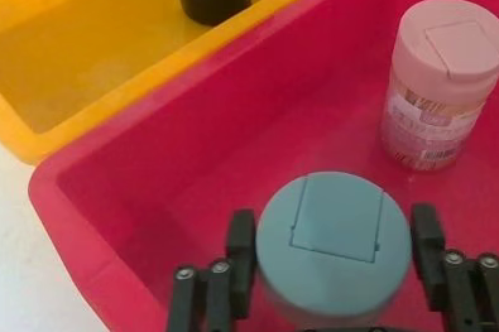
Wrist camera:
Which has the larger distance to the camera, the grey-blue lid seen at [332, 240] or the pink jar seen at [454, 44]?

the pink jar

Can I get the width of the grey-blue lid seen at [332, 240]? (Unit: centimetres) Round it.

approx. 5 cm

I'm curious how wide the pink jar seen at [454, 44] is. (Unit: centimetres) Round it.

approx. 5 cm

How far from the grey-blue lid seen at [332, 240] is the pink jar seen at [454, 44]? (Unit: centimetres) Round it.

approx. 10 cm

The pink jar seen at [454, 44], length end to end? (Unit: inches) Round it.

approx. 3 in

